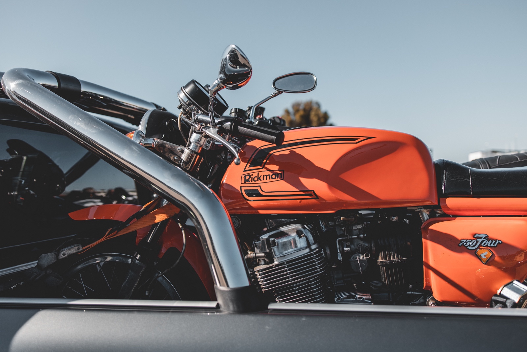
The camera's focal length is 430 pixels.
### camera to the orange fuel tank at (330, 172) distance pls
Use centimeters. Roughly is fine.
Close to 113 cm.

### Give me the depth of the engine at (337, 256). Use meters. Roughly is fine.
The engine at (337, 256) sits about 1.24 m away.

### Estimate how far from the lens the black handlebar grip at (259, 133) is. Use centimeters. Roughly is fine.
Estimated at 106 cm.

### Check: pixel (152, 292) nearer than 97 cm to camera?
No.

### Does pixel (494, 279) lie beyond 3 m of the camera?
No.

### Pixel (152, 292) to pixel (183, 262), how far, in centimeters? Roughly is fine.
Around 13 cm.

